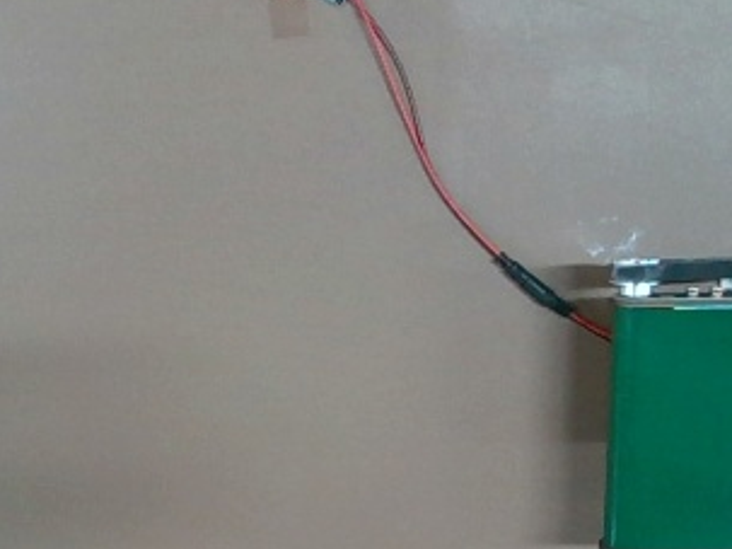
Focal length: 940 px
[request] what depth is point (165, 163) at
In meters, please. A rough figure will do. Just the number.
[reply] 0.60
[request] camera to point (129, 8) distance pls
In meters, please. A rough figure will do. Just the number.
[reply] 0.59
[request] In the actual world, point (165, 163) is how far from point (271, 284) in meters? A rough figure will do. Just the number.
[reply] 0.10
[request] Find the distance between point (527, 170) and point (129, 8). In meters, please. A rough figure will do. Just the number.
[reply] 0.27
[request] What's the distance from my viewpoint to point (271, 284) in meters? A rough figure will do. Just the number.
[reply] 0.61
[request] How far into the scene is point (564, 373), counting from the camera in meters? A rough figure will do. Just the number.
[reply] 0.63
[request] What's the depth to point (527, 170) in meters? A rough figure will do. Just the number.
[reply] 0.61
